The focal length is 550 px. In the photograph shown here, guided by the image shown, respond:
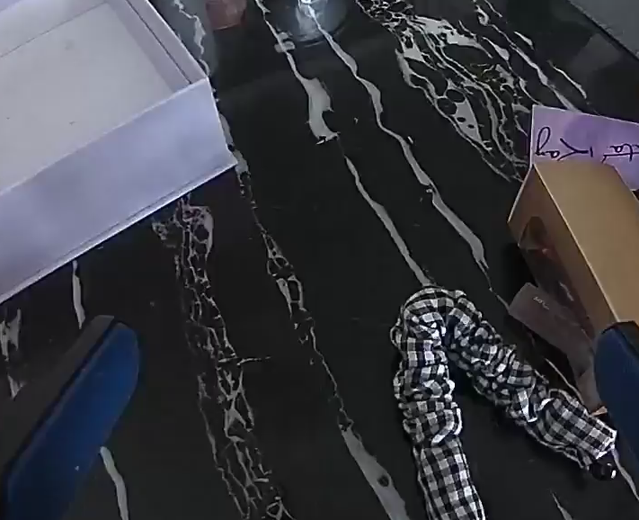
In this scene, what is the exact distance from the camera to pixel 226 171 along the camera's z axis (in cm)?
28.0

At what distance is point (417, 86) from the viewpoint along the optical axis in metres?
0.301

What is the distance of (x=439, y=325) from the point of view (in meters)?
0.195

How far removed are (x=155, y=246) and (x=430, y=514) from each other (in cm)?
17.1

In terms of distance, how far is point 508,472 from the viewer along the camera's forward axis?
190 millimetres

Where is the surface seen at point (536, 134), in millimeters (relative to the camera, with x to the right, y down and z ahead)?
(108, -60, 253)

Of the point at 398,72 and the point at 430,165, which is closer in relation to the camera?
the point at 430,165

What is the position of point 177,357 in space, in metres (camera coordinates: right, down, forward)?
(-0.060, 0.043, 0.229)

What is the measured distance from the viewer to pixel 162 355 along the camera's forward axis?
0.755 ft

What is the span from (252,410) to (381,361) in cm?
5.5

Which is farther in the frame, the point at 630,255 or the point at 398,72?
the point at 398,72

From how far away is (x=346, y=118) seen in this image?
0.962 ft

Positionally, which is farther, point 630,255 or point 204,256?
point 204,256

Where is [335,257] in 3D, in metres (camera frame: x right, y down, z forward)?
(0.007, -0.001, 0.248)

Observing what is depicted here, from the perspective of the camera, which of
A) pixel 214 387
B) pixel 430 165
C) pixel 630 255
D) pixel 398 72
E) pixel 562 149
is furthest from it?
pixel 398 72

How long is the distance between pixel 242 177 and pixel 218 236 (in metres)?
0.036

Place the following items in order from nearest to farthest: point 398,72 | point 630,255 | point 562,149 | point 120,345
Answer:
point 120,345, point 630,255, point 562,149, point 398,72

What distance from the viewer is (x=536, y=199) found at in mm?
210

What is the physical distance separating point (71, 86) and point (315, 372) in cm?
25.0

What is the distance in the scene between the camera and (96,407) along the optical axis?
0.094 m

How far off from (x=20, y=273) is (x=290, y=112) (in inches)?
6.68

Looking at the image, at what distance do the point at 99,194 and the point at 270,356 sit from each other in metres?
0.108

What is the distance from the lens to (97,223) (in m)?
0.254
